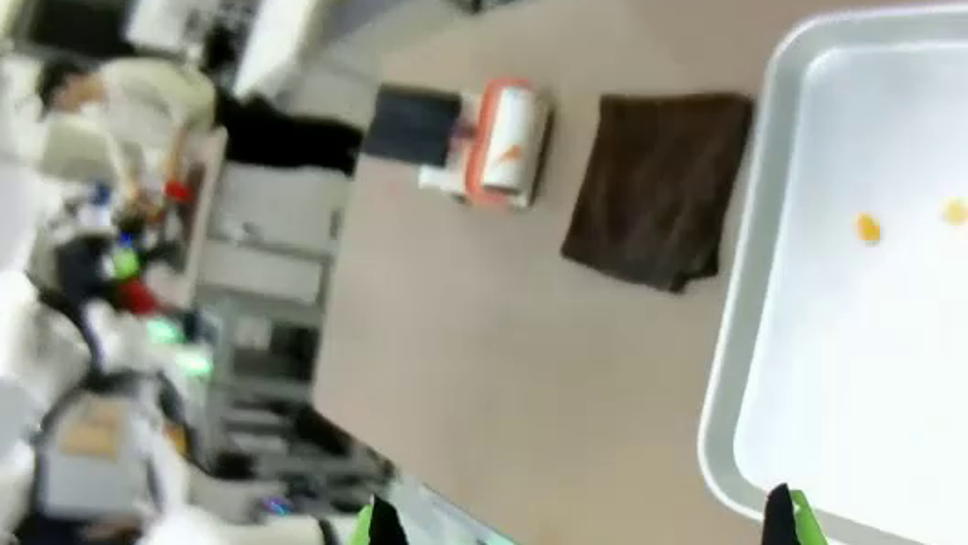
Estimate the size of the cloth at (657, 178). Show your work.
Physical size ≈ 16.5 cm
Opposite edges: (634, 282), (676, 97)
Size in the image = √((676 − 634)² + (282 − 97)²) = 190 px
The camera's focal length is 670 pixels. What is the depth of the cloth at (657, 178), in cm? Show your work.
Depth = focal length × physical size / size in the image = 670 × 16.5 / 190 = 58.2 cm
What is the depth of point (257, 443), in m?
2.412
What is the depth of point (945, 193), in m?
0.374
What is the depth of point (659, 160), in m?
0.557
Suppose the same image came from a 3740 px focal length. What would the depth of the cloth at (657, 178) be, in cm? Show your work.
Depth = focal length × physical size / size in the image = 3740 × 16.5 / 190 = 324.8 cm
